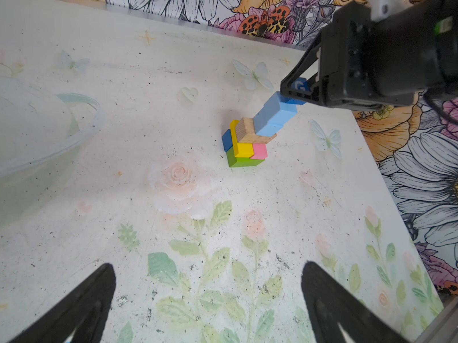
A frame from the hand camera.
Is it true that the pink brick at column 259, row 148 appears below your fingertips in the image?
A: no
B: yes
A: no
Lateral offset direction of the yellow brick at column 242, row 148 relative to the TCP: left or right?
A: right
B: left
A: right
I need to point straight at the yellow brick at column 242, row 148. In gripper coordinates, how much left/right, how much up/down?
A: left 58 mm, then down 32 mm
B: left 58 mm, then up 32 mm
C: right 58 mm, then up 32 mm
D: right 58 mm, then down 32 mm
D: right 58 mm, then down 32 mm
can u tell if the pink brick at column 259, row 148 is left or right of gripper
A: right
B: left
A: right
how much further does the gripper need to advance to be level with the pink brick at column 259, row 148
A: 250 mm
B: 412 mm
A: 250 mm
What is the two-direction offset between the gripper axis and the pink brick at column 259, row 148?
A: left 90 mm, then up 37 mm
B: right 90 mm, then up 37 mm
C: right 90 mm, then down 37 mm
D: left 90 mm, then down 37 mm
C: right 90 mm, then down 37 mm
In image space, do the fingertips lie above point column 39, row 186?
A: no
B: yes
A: no
